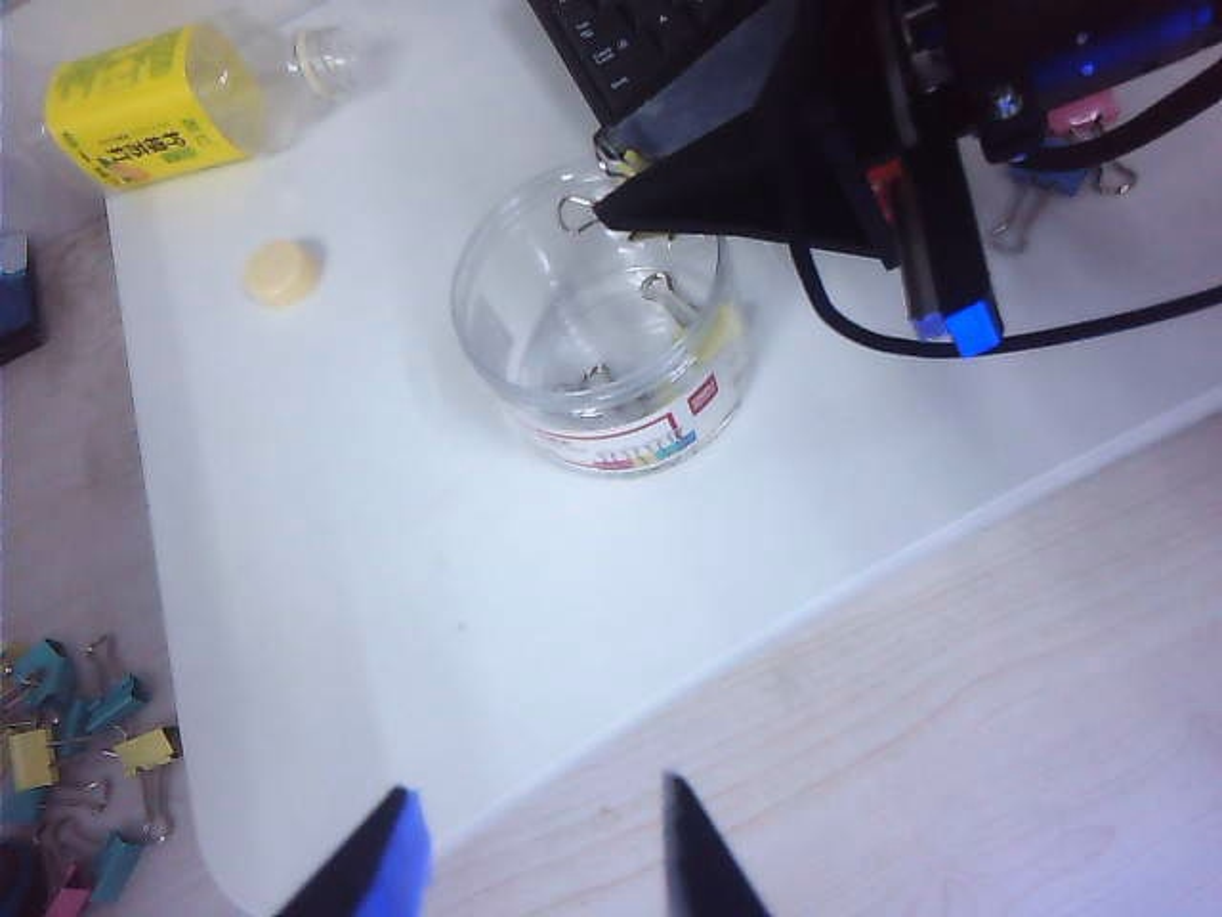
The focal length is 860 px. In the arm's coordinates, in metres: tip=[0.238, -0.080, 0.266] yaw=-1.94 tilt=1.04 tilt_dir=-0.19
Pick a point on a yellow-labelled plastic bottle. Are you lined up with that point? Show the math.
Yellow-labelled plastic bottle: at (218, 90)
Going straight down, the gripper lands at: (781, 901)
Error right in the picture ≈ -0.244 m
Error up in the picture ≈ 0.353 m
Picture right, in the arm's axes = (cos(yaw), sin(yaw)) = (cos(-1.94), sin(-1.94)) = (-0.361, -0.933)
Picture up, in the arm's axes = (-sin(yaw), cos(yaw)) = (0.933, -0.361)
Move = error right * picture right + error up * picture up = -0.244 * (-0.361, -0.933) + 0.353 * (0.933, -0.361) = (0.417, 0.100) m
Goal = tip + move = (0.238, -0.080) + (0.417, 0.100) = (0.655, 0.020) m
Length of the move = sqrt(0.417^2 + 0.100^2) = 0.429 m
Lined up (within 0.02 m)? 0.429 >= 0.02, so no
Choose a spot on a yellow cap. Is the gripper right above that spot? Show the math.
Yellow cap: at (281, 276)
Going straight down, the gripper lands at: (781, 901)
Error right in the picture ≈ -0.214 m
Error up in the picture ≈ 0.262 m
Picture right, in the arm's axes = (cos(yaw), sin(yaw)) = (cos(-1.94), sin(-1.94)) = (-0.361, -0.933)
Picture up, in the arm's axes = (-sin(yaw), cos(yaw)) = (0.933, -0.361)
Move = error right * picture right + error up * picture up = -0.214 * (-0.361, -0.933) + 0.262 * (0.933, -0.361) = (0.322, 0.105) m
Goal = tip + move = (0.238, -0.080) + (0.322, 0.105) = (0.560, 0.025) m
Length of the move = sqrt(0.322^2 + 0.105^2) = 0.339 m
Lined up (within 0.02 m)? 0.339 >= 0.02, so no
